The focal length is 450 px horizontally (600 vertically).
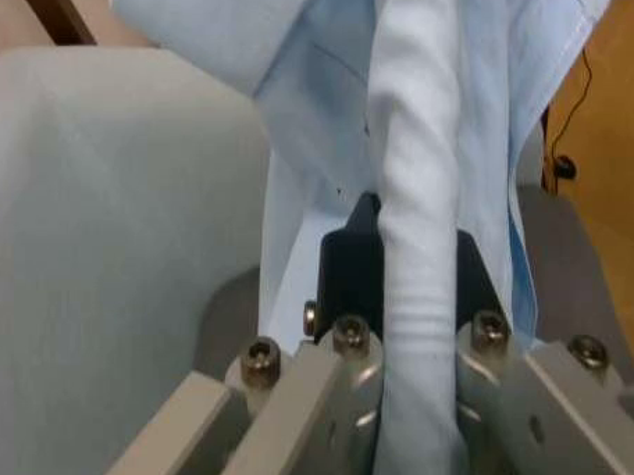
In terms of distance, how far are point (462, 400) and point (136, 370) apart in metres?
0.61

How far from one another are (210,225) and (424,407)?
63.1 centimetres

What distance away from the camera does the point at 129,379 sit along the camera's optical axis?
0.61 m

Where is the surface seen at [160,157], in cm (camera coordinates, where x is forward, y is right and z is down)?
(61.2, -20.8, -8.1)

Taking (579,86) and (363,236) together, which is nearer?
(363,236)

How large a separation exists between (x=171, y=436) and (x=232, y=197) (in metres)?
0.61

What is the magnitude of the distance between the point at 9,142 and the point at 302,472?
0.58 meters

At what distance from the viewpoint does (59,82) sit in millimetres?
566

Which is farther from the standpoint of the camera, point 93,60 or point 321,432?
point 93,60

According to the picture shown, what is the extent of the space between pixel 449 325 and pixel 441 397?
0.01 meters

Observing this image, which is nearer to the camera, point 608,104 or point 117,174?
point 117,174

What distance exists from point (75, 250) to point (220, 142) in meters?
0.20

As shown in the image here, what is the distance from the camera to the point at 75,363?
538 mm

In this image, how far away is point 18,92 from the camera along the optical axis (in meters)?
0.55

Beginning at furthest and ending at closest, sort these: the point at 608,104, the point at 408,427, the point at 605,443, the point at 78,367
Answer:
the point at 608,104, the point at 78,367, the point at 408,427, the point at 605,443

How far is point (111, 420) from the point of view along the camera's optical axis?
0.57 metres

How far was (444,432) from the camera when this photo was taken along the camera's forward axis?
0.309ft

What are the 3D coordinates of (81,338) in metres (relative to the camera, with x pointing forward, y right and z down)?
(0.552, -0.280, 0.090)

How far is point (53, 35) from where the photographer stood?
0.65 meters

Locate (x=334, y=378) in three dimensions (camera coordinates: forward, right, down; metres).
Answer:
(0.081, 0.003, 0.019)

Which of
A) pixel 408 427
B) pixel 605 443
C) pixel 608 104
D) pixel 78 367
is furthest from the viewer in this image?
pixel 608 104

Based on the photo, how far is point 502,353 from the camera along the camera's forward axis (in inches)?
3.72

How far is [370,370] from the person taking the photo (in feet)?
0.30
